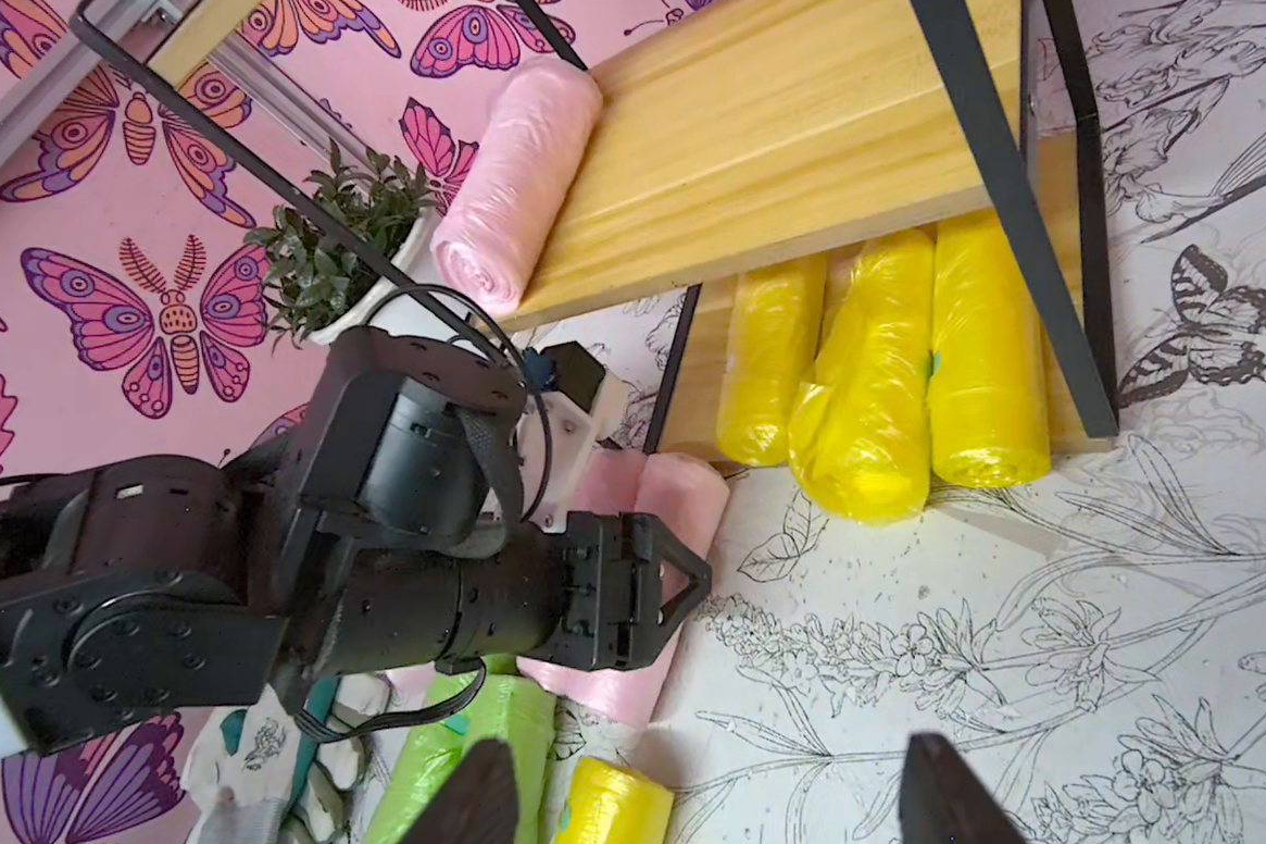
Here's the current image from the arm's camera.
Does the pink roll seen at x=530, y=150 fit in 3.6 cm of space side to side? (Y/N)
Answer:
N
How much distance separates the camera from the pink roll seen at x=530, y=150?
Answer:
Approximately 37.8 cm
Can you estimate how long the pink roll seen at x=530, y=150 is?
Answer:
Approximately 13.3 cm
